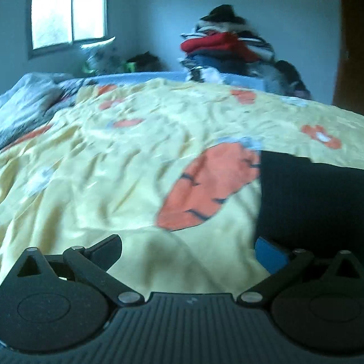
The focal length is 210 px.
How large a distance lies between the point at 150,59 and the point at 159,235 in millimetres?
2872

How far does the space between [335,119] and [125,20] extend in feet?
9.651

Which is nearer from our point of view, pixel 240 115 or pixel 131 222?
pixel 131 222

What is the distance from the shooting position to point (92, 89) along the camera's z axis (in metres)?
0.761

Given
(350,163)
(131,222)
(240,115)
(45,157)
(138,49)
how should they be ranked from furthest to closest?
(138,49), (240,115), (45,157), (350,163), (131,222)

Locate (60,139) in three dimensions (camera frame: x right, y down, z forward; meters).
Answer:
(-0.267, -0.095, 0.395)

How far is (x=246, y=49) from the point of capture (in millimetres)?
1614

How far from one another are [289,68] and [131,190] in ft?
7.849

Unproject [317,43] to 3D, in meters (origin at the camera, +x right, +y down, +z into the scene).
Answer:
(1.506, -1.588, 1.583)

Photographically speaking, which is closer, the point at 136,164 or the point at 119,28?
the point at 136,164

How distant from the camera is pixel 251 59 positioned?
1.690 m

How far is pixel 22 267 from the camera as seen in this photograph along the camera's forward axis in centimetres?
6.4

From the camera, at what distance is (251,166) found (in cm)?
28.3

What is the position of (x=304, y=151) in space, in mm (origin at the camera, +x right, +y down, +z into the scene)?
(211, -54, 314)

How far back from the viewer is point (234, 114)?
18.10 inches

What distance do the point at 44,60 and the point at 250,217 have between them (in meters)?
2.337

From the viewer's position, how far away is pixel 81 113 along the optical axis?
527 millimetres

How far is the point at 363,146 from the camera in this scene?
13.47 inches

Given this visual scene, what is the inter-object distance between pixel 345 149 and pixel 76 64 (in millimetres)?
2473

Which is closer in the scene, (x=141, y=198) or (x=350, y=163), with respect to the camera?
(x=141, y=198)

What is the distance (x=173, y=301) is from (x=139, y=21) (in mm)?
3288

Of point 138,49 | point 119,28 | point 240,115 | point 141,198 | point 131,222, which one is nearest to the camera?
point 131,222

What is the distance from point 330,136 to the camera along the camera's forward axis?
1.232 ft
